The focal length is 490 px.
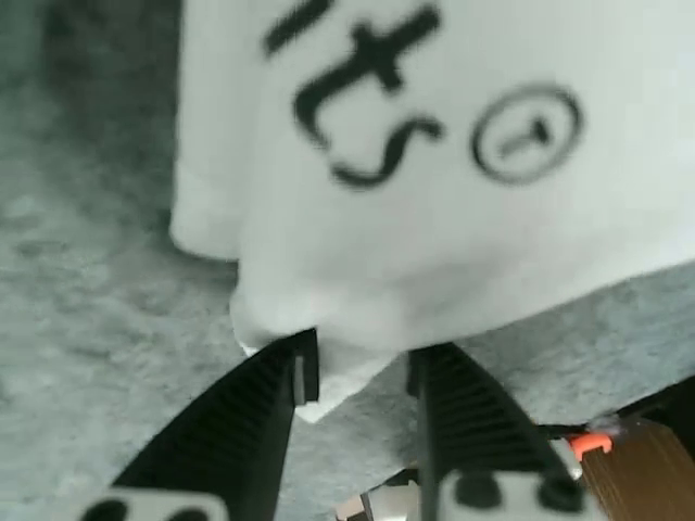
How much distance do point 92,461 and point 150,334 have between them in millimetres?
72

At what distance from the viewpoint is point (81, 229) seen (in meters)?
0.097

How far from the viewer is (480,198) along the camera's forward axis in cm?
10.6

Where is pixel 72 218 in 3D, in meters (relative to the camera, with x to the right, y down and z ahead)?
(-0.053, -0.008, 0.095)

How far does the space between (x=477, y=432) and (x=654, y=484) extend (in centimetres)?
33.9

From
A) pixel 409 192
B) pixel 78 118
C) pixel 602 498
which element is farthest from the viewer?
pixel 602 498

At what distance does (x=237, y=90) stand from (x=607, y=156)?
7.7 centimetres

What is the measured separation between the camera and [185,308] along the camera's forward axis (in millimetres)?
119

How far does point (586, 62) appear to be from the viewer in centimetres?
8.9

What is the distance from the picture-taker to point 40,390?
0.431 ft

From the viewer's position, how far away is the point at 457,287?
125 mm

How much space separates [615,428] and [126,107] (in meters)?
0.241

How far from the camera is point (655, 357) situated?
0.190 metres

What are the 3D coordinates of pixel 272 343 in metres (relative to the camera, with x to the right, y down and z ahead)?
(-0.019, 0.020, 0.123)

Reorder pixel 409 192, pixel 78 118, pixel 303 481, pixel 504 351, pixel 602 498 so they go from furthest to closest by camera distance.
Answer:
pixel 602 498, pixel 303 481, pixel 504 351, pixel 409 192, pixel 78 118

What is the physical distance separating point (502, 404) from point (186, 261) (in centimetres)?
7.2

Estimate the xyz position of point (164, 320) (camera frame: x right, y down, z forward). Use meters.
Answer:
(-0.044, 0.014, 0.120)

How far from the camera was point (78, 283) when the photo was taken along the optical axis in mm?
107

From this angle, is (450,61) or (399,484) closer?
(450,61)

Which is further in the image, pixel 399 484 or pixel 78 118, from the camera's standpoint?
pixel 399 484

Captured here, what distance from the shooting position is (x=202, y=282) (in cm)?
11.3

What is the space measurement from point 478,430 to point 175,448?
0.055 m

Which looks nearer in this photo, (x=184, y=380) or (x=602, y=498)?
(x=184, y=380)
